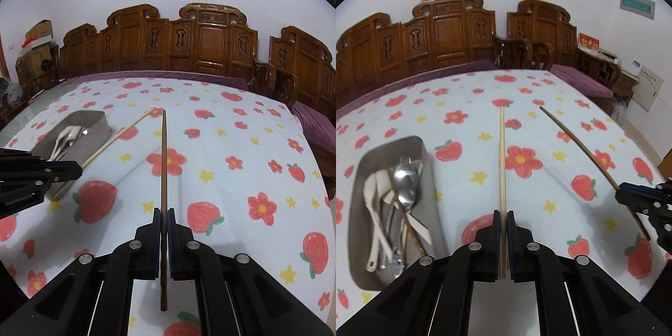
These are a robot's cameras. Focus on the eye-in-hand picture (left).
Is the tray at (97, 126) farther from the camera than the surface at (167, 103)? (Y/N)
N.

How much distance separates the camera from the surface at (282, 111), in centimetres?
44.3 centimetres.

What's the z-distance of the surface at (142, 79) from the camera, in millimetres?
626 millimetres.

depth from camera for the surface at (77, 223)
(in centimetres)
20.1 centimetres.

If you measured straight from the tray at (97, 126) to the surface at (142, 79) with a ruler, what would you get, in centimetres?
46.6 centimetres.

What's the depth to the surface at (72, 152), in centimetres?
23.7 centimetres.

